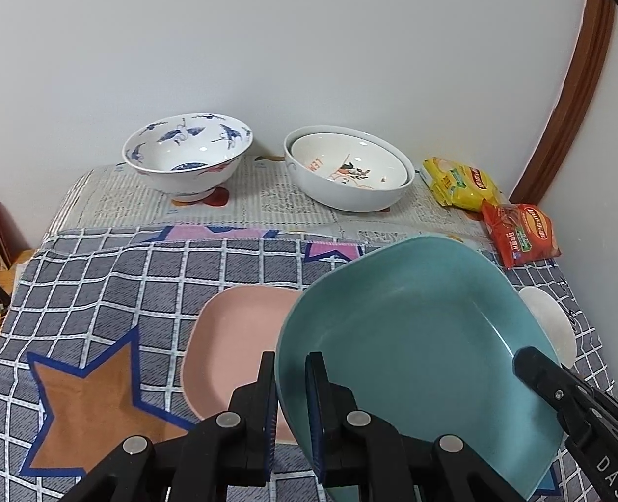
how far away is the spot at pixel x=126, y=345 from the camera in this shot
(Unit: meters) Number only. 0.232
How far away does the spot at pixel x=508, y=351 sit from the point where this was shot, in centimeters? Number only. 14.2
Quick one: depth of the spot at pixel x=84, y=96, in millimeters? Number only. 351
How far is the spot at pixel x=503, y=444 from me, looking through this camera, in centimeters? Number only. 11.1
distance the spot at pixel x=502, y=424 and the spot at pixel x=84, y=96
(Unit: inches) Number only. 25.1
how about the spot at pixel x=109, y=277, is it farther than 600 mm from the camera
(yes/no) No.
